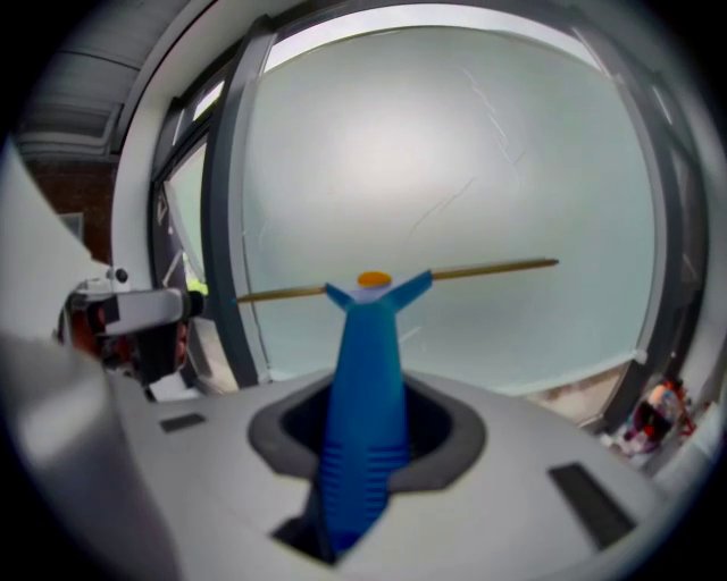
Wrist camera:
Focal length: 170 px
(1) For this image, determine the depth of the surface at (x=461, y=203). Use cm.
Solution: 33.3 centimeters
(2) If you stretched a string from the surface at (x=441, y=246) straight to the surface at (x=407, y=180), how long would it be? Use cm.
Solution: 17.1 centimeters
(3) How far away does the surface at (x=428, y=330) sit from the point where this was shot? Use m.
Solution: 0.408 meters
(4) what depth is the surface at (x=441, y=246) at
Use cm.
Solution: 36.3 centimeters
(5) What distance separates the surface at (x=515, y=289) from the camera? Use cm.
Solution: 33.5 centimeters
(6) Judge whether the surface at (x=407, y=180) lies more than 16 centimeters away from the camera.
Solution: yes
